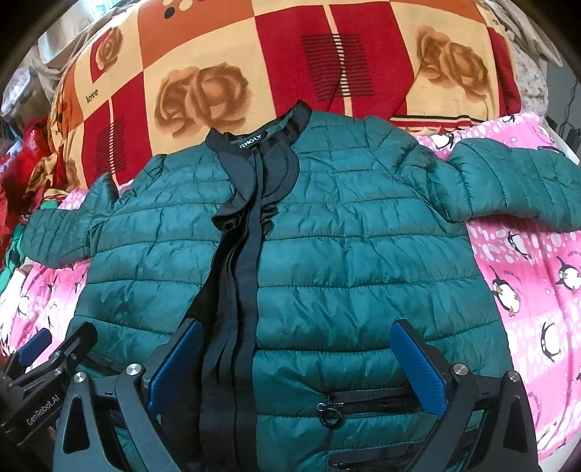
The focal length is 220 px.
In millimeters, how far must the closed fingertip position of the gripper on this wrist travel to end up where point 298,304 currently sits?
24

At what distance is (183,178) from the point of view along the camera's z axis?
27.4 centimetres

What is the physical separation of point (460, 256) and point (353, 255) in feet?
0.334

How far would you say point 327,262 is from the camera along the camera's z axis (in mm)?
172

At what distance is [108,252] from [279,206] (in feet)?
0.722

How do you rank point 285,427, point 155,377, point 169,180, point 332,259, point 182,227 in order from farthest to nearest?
point 169,180, point 182,227, point 332,259, point 285,427, point 155,377

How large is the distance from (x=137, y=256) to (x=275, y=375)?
0.187 metres

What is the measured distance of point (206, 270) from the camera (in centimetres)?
18.2

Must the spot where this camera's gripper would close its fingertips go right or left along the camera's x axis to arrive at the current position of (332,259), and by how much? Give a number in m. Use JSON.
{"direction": "right", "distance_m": 0.030}

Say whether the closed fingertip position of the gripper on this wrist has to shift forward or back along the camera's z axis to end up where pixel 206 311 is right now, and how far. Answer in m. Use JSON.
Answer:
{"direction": "forward", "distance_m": 0.023}

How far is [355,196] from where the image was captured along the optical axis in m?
0.219

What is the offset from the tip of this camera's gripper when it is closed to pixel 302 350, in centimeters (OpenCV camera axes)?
(0.5, 2.3, 0.6)

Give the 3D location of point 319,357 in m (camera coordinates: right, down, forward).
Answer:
(0.017, 0.063, 0.130)

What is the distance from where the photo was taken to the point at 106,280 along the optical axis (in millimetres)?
188

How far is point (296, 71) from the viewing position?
10.92 inches

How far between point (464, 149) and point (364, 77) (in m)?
0.210

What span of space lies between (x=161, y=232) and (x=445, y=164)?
32.0 centimetres

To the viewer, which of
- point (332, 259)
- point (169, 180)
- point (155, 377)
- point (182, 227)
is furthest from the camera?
point (169, 180)

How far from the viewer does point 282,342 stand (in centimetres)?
13.9

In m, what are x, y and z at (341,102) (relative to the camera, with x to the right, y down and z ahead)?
(0.080, -0.256, 0.300)

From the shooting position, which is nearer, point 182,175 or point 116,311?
point 116,311

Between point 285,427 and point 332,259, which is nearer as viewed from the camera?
point 285,427

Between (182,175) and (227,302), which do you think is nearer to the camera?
(227,302)

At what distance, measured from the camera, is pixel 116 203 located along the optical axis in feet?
0.798

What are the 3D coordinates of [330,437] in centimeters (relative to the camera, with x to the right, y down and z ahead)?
(2.3, 10.8, 10.1)

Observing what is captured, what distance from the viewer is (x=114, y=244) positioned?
0.697ft
